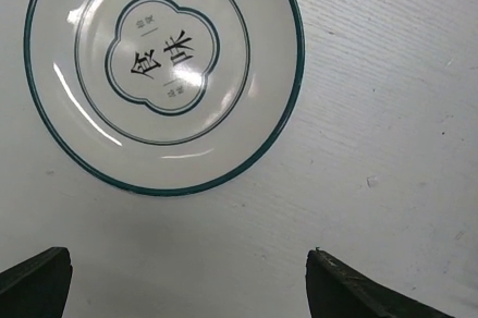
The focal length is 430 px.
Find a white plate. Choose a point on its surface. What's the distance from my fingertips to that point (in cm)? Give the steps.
Where the fingertips would meet: pixel (185, 259), depth ≈ 14.9 cm
White plate: pixel (163, 49), depth ≈ 28.5 cm
Ahead = object depth − fingertip depth = 28.5 − 14.9 = 13.6 cm
Right of the fingertips ≈ -1.9 cm
Down from the fingertips ≈ -12.5 cm
Straight-line distance = √(ahead² + right² + down²) = √(13.6² + (-1.9)² + (-12.5)²) = 18.6 cm
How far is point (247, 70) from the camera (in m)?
0.287
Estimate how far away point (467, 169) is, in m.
0.299
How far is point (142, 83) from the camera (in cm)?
29.2
